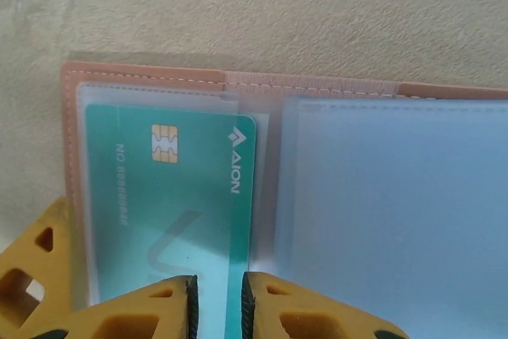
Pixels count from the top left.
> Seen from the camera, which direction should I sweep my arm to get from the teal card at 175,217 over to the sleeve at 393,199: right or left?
right
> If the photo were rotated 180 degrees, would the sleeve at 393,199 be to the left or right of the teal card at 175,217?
left
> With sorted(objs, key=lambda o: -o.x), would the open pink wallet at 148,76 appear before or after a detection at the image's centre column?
after
